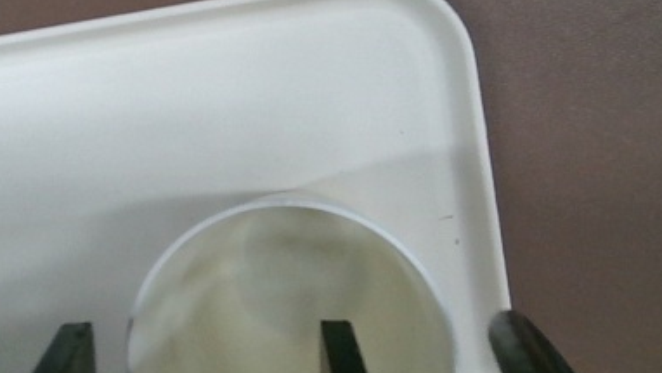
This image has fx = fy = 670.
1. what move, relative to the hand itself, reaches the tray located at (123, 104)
3.3 centimetres left / 5.1 centimetres up / 8.3 centimetres forward
